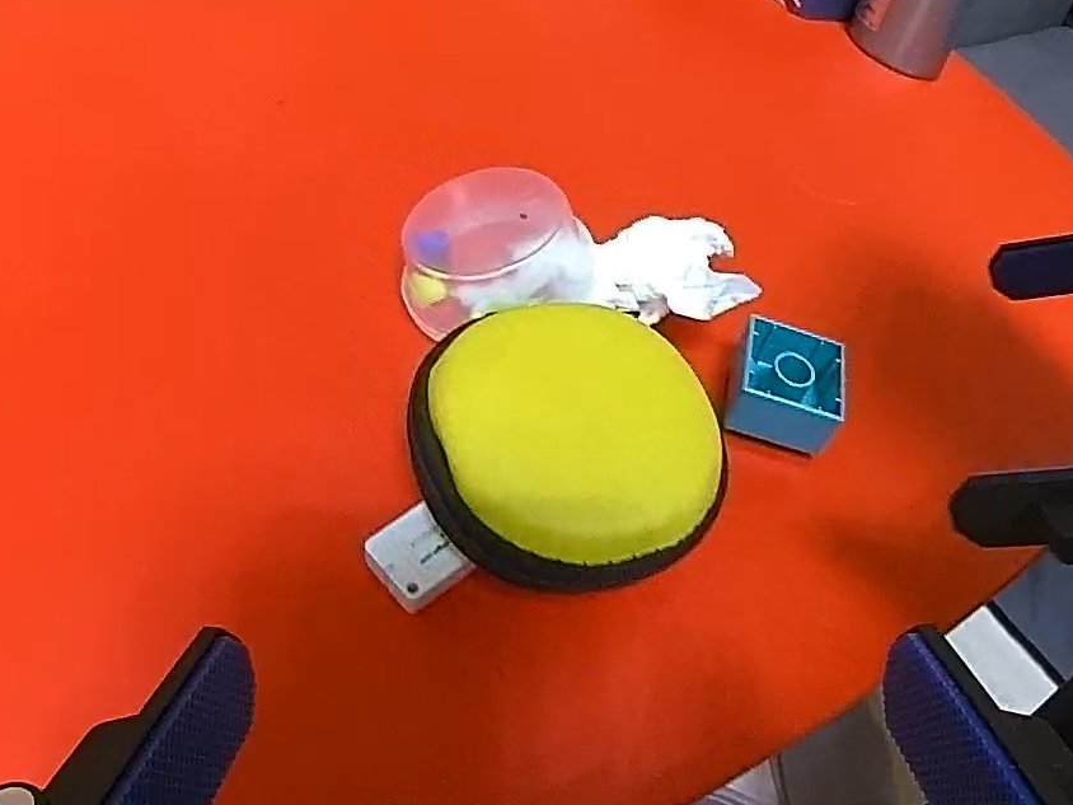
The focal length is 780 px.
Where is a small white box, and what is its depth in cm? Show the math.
Location: (415, 558)
Endpoints: (387, 525), (440, 592)
Size in the image = sqrt((440 - 387)^2 + (592 - 525)^2) = 85 px
Actual size ≈ 2.1 cm
Distance = focal length * actual size / size in the image = 780 * 2.1 / 85 = 19.3 cm
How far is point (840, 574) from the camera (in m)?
0.210
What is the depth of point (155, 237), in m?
0.238
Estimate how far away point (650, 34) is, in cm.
37.4
